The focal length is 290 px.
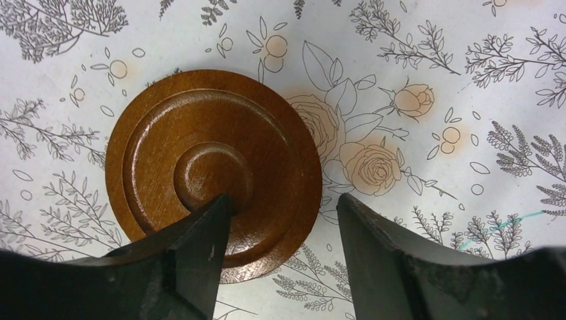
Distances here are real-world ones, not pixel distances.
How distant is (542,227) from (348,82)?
128 mm

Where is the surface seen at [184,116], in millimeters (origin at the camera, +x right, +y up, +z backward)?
(-49, 23, -141)

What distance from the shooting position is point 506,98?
0.139 m

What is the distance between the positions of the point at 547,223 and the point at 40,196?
0.276 meters

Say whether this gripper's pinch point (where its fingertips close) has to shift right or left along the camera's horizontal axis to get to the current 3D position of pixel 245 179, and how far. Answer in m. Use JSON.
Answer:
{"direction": "left", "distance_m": 0.019}

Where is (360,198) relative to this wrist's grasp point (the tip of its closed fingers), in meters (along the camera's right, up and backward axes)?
(0.040, 0.000, -0.003)

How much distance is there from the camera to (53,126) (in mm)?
153

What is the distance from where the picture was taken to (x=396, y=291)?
71 millimetres

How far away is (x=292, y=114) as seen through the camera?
0.452ft

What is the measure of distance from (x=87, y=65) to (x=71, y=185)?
2.61 inches

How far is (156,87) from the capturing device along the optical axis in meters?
0.137

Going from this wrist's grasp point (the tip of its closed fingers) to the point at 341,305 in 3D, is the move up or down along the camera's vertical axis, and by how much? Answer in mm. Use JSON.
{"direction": "down", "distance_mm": 63}

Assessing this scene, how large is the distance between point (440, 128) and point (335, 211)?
0.068 meters

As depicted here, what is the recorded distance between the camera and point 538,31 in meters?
0.133

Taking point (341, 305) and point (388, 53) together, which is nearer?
point (388, 53)

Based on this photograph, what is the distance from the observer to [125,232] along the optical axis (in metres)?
0.152

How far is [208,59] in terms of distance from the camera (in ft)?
0.468

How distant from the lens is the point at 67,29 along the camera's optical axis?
0.143 metres

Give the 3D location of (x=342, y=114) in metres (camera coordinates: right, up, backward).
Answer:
(0.029, 0.025, -0.145)

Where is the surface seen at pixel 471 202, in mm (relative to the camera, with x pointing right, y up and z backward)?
(97, -20, -150)

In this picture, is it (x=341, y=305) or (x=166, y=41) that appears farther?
(x=341, y=305)

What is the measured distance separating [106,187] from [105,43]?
0.073 m

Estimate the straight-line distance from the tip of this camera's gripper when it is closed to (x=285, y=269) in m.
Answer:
0.043

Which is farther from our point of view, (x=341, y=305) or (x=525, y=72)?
(x=341, y=305)

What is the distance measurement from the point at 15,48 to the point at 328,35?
158 millimetres
